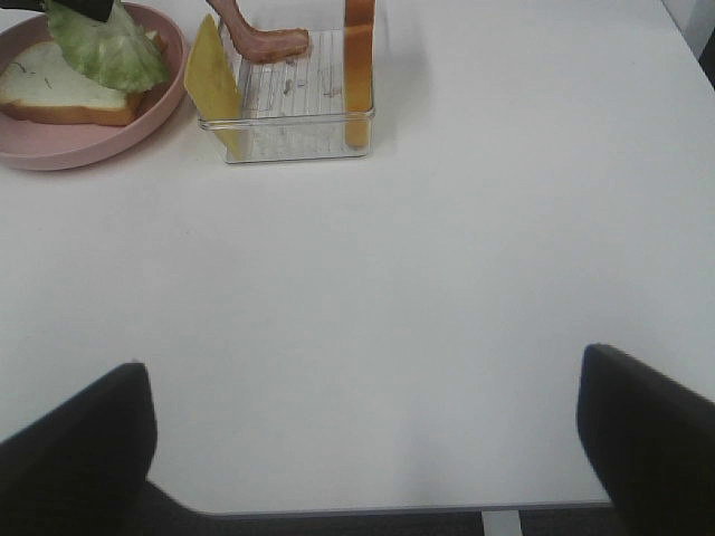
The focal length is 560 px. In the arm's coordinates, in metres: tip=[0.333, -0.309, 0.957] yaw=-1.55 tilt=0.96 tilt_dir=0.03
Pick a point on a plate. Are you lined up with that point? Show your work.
Plate: at (169, 101)
Going straight down, the gripper lands at: (351, 535)
Error right in the image ≈ -0.151 m
Error up in the image ≈ 0.321 m
Image right, in the arm's axes = (cos(yaw), sin(yaw)) = (cos(-1.55), sin(-1.55)) = (0.021, -1.000)
Image up, in the arm's axes = (-sin(yaw), cos(yaw)) = (1.000, 0.021)
Move = error right × image right + error up × image up = -0.151 × (0.021, -1.000) + 0.321 × (1.000, 0.021) = (0.318, 0.158) m
Goal = tip + move = (0.333, -0.309) + (0.318, 0.158) = (0.651, -0.151) m
Distance to move = √(0.318² + 0.158²) = 0.355 m
Lined up (within 0.02 m)? 0.355 ≥ 0.02, so no
